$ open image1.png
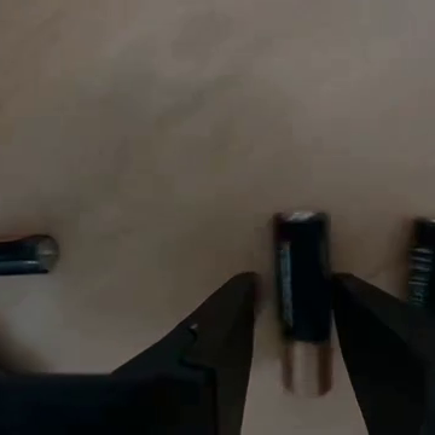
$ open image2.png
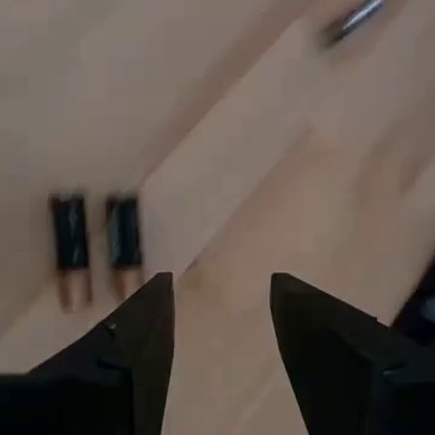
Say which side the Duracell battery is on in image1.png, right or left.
right
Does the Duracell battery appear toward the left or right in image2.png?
left
